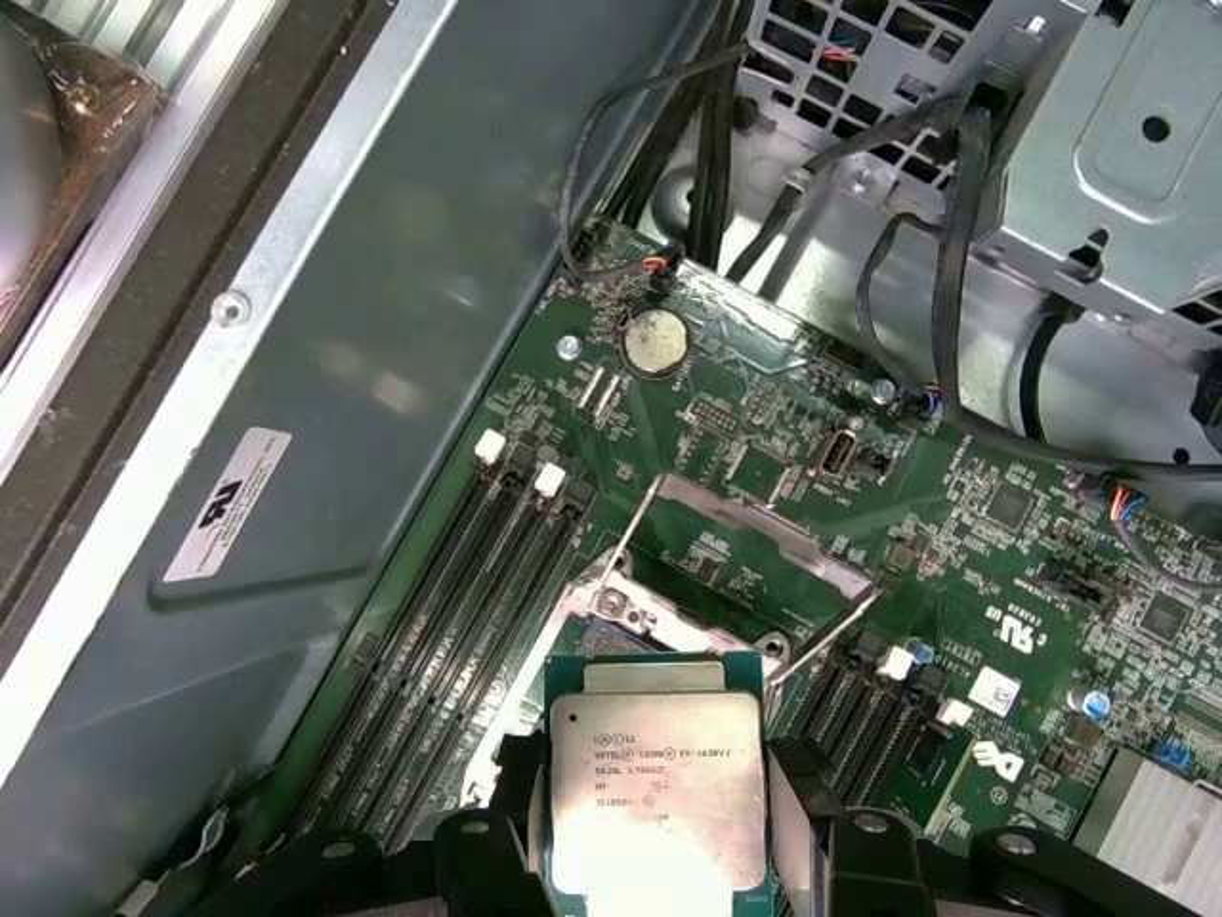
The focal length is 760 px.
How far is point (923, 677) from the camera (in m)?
0.216
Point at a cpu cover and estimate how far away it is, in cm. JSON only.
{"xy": [764, 524], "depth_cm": 23.7}
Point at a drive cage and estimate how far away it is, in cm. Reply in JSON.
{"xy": [1108, 134], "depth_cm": 16.1}
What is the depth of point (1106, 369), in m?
0.251
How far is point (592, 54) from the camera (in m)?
0.182
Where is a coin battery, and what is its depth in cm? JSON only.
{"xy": [659, 342], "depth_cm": 23.8}
